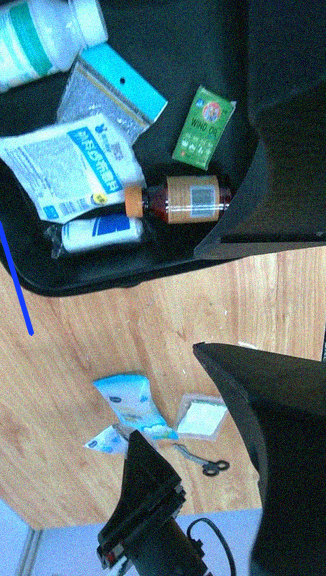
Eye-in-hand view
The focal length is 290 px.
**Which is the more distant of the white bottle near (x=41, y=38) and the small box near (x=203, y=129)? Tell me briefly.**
The small box is the farther one.

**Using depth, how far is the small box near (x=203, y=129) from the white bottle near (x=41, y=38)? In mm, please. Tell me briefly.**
Close to 137 millimeters.

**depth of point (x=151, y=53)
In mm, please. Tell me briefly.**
Close to 244 millimeters.

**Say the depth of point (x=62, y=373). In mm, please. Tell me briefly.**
The camera is 460 millimeters from point (x=62, y=373).

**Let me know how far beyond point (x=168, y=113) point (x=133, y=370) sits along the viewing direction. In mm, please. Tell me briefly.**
Around 190 millimeters, I think.

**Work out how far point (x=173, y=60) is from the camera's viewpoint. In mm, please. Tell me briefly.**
Around 247 millimeters.

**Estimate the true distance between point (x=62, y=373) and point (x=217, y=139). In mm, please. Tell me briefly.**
Roughly 393 millimeters.

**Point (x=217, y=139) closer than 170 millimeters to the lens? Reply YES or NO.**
NO

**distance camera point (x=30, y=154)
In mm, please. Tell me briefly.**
239 millimeters, roughly.

